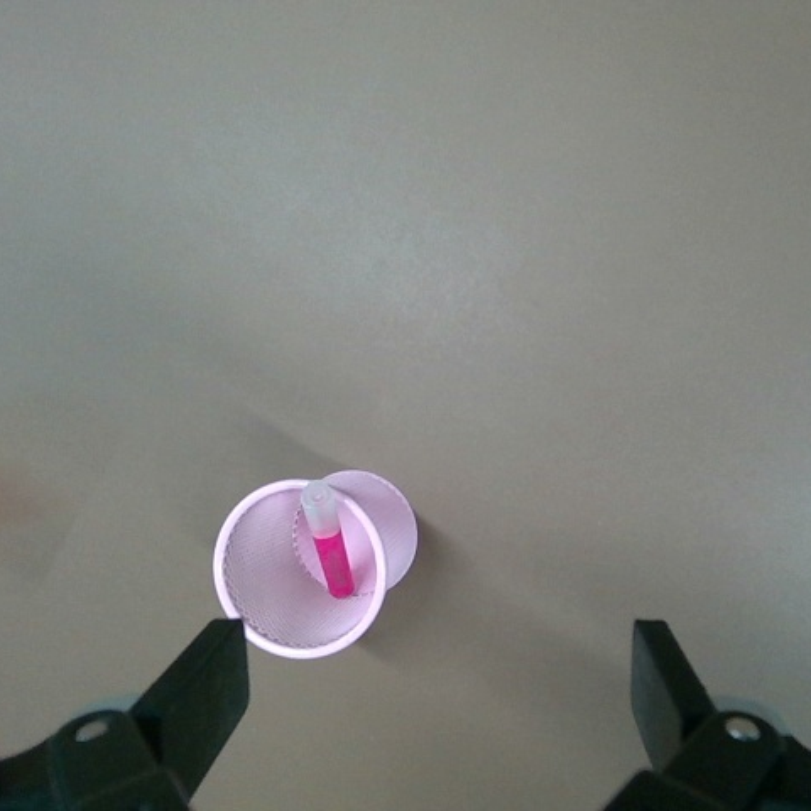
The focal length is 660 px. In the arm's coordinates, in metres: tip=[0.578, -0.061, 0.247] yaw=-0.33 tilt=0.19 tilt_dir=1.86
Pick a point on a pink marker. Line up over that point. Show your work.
Pink marker: at (316, 499)
Where the gripper would land: (511, 538)
Gap right in the image ≈ -0.083 m
Gap up in the image ≈ 0.033 m
Image right, in the arm's axes = (cos(yaw), sin(yaw)) = (cos(-0.33), sin(-0.33)) = (0.946, -0.324)
Image up, in the arm's axes = (-sin(yaw), cos(yaw)) = (0.324, 0.946)
Move = gap right * image right + gap up * image up = -0.083 * (0.946, -0.324) + 0.033 * (0.324, 0.946) = (-0.068, 0.058) m
Target = tip + move = (0.578, -0.061) + (-0.068, 0.058) = (0.510, -0.003) m
Distance to move = sqrt((-0.068)^2 + 0.058^2) = 0.089 m
Already lined up (within 0.02 m)? 0.089 >= 0.02, so no
